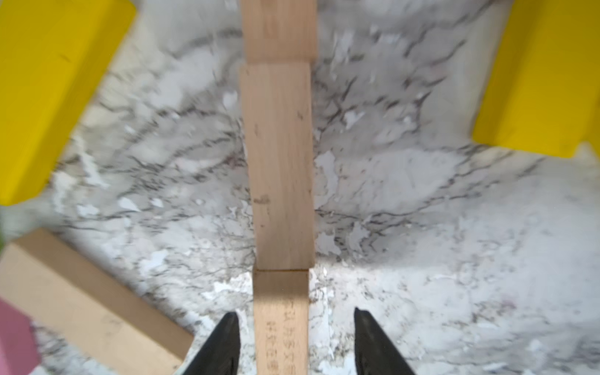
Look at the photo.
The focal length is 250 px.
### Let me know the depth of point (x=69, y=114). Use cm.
Approx. 9.3 centimetres

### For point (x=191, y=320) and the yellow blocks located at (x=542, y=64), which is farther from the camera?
Point (x=191, y=320)

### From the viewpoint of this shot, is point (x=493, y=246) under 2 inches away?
No

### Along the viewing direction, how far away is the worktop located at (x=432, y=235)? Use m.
Approx. 0.116 metres

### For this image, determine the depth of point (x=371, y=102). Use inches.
Approx. 4.0 inches

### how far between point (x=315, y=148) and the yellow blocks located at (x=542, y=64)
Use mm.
Approx. 80 millimetres

